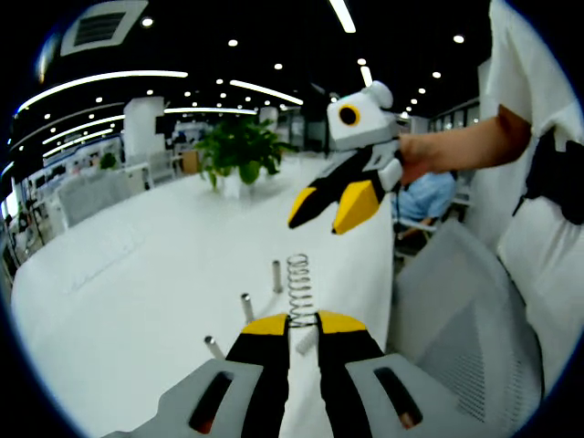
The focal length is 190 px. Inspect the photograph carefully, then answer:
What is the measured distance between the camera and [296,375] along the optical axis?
0.566ft

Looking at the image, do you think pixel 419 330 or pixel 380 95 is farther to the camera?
pixel 419 330

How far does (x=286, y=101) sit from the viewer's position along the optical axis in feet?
17.010

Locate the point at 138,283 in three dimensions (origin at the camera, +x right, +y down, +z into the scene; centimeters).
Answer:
(-31.3, 11.7, 26.8)

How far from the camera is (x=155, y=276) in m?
0.297

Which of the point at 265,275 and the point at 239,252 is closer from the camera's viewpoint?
the point at 265,275

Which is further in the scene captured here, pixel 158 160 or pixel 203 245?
pixel 158 160

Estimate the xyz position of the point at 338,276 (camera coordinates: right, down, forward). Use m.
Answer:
(0.073, 0.097, 0.337)

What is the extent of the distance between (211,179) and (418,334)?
2.538 ft

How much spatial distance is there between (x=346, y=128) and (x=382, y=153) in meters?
0.056

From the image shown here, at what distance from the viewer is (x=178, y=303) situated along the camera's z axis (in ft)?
0.824

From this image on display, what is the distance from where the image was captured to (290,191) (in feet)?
2.619

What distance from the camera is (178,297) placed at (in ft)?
0.856

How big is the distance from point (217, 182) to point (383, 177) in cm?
68.5

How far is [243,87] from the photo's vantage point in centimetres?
437.9

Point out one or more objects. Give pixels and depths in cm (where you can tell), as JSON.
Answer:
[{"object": "grey chair", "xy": [456, 302], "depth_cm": 16.9}, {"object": "spring", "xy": [300, 286]}]

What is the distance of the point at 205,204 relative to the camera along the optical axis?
641 millimetres

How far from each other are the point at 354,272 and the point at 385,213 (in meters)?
0.351
